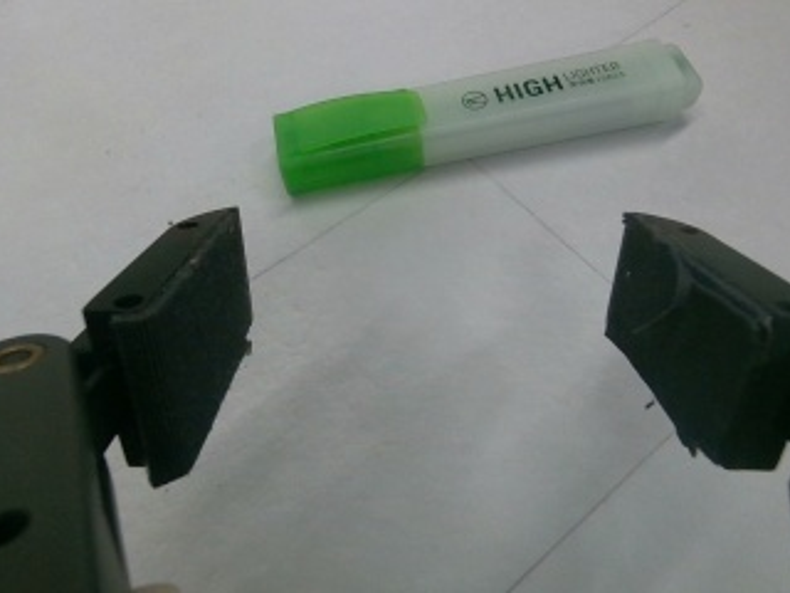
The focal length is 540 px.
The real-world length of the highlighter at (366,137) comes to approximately 11.9 cm.
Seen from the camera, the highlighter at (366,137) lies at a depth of 14.3 cm.
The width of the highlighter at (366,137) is 2.3 cm.
